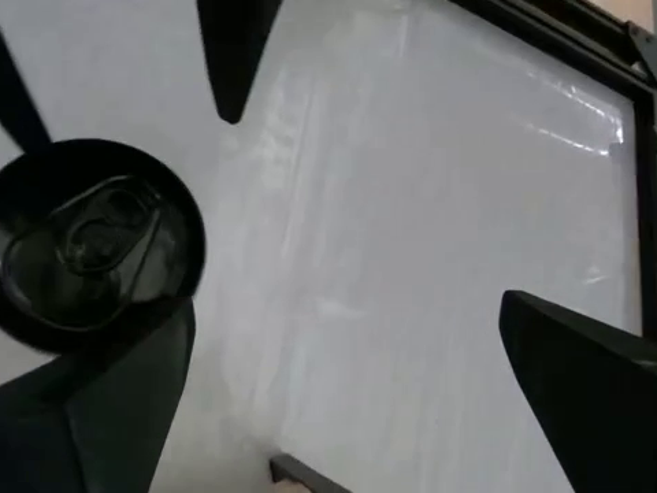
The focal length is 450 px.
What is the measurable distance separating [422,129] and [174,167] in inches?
7.90

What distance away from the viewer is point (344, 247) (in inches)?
12.39

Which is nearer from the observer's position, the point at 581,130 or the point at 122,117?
the point at 122,117

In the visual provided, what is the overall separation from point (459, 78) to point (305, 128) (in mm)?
163

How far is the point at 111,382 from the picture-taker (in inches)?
2.65

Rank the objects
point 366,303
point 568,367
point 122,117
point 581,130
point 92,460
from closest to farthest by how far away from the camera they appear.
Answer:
point 92,460 < point 568,367 < point 122,117 < point 366,303 < point 581,130

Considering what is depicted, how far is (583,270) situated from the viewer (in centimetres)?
40.9

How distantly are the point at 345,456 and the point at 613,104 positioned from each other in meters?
0.450

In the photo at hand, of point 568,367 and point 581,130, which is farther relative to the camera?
point 581,130

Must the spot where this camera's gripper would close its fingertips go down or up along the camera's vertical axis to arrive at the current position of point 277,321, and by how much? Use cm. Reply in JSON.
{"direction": "down", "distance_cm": 2.8}

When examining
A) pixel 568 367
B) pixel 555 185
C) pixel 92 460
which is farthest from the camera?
pixel 555 185

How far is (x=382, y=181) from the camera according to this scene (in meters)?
0.341

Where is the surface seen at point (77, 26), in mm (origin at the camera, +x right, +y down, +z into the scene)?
(-159, -139, 273)

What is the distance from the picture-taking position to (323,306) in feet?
0.979

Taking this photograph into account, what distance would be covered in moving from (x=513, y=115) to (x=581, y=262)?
14.4cm

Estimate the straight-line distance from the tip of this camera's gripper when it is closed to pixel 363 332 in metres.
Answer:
0.201

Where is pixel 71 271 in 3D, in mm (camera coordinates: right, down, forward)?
(-60, 6, 101)

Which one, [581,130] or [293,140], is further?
[581,130]

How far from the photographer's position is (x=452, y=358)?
1.086 feet

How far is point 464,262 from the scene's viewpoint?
35.5 centimetres

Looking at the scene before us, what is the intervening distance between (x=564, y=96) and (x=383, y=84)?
0.687ft

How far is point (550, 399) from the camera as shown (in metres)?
0.094

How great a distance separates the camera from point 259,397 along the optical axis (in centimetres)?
26.8

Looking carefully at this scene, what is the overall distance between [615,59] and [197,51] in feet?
1.406

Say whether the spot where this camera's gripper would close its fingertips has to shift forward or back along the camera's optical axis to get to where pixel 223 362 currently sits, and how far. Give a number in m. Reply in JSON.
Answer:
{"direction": "forward", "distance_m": 0.154}

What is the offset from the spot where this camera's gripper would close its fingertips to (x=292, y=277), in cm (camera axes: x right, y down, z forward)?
(-2.7, 0.2, 18.4)

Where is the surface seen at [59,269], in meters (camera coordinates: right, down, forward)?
(-0.063, 0.005, 0.101)
